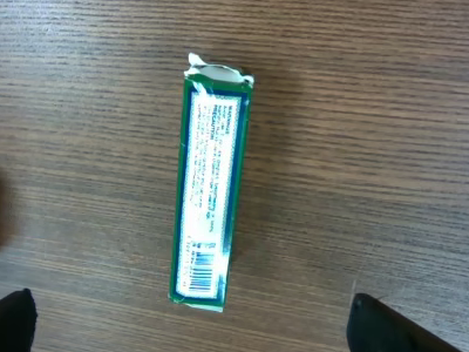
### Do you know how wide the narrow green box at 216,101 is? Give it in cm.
Close to 2.1 centimeters.

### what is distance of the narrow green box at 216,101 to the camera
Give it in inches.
It's roughly 4.9 inches from the lens.

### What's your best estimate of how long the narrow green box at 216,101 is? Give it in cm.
9.3 centimeters or so.

